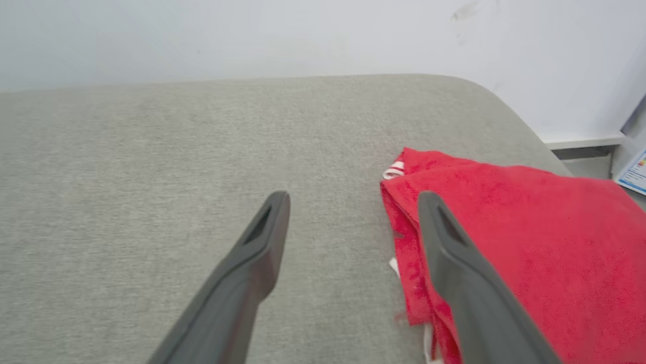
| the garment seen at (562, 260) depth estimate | 18 cm |
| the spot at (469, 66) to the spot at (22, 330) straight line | 66 cm |
